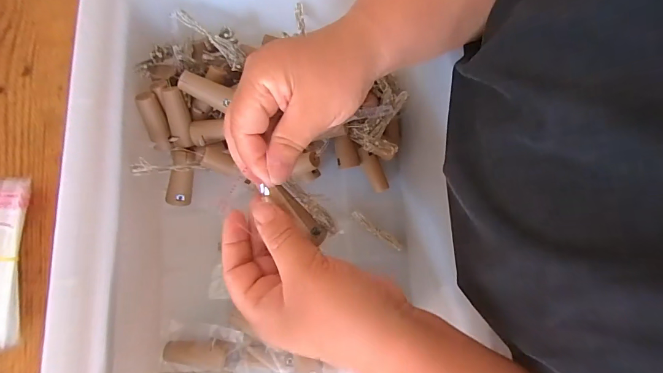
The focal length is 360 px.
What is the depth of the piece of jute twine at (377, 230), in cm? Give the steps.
Endpoints: (351, 213), (403, 248)
Real size ≈ 6.2 cm
Size in the image = √((403 − 351)² + (248 − 213)²) = 63 px
Depth = focal length × real size / size in the image = 360 × 6.2 / 63 = 35.4 cm
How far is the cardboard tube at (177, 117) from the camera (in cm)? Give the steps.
Endpoints: (169, 87), (187, 147)
Real size ≈ 5.4 cm
Size in the image = √((187 − 169)² + (147 − 87)²) = 63 px
Depth = focal length × real size / size in the image = 360 × 5.4 / 63 = 30.9 cm
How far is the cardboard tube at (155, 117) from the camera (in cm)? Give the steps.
Endpoints: (143, 92), (166, 150)
Real size ≈ 5.5 cm
Size in the image = √((166 − 143)² + (150 − 92)²) = 62 px
Depth = focal length × real size / size in the image = 360 × 5.5 / 62 = 31.9 cm
